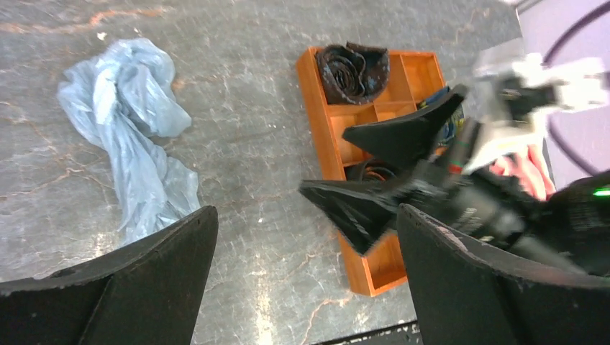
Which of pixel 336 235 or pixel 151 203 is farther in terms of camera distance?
pixel 336 235

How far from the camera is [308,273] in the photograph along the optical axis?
16.28 inches

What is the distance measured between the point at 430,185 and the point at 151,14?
401 mm

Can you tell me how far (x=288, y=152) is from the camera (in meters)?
0.437

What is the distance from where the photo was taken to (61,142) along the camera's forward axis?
32.2 cm

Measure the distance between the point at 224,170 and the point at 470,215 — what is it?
285 millimetres

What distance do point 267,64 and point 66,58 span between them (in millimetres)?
238

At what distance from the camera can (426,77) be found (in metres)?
0.568

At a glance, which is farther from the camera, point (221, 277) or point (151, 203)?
point (221, 277)

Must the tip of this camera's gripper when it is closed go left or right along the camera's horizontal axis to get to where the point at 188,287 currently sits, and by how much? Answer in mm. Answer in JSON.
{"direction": "left", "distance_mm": 42}

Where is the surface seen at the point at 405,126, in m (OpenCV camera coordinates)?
(0.088, -0.044, 0.285)

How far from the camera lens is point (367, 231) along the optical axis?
24.1 centimetres

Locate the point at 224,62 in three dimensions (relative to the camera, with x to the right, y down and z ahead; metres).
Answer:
(-0.117, -0.152, 0.421)

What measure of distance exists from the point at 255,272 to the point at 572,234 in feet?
1.025

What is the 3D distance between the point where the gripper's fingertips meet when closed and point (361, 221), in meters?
0.102

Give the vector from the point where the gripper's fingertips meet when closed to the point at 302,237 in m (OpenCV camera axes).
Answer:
(-0.008, 0.068, 0.271)

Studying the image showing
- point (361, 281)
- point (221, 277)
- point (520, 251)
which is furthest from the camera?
point (361, 281)

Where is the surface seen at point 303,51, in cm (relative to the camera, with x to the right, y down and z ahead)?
(-1.0, -19.1, 48.2)

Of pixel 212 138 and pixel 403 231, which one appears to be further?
pixel 212 138

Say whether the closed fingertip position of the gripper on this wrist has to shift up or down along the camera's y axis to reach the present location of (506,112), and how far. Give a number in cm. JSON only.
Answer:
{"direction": "up", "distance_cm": 5.4}

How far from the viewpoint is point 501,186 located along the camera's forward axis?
21.7cm

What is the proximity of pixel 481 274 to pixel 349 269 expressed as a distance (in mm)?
373

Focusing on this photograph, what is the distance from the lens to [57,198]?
0.311 metres

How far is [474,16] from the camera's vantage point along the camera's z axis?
723 mm

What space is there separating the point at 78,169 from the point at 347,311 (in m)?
0.369

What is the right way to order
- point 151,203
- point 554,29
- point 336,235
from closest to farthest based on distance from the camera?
point 151,203 < point 336,235 < point 554,29

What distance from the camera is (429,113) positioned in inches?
10.48
